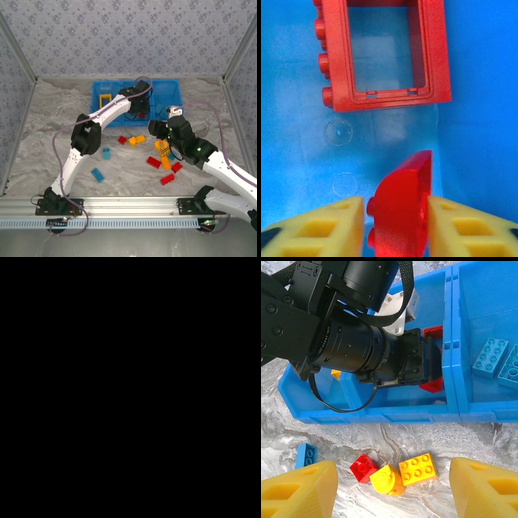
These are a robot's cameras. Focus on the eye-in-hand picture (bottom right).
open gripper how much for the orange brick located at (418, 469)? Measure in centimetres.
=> 3.2 centimeters.
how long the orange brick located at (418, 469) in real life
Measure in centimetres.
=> 4.8 centimeters.
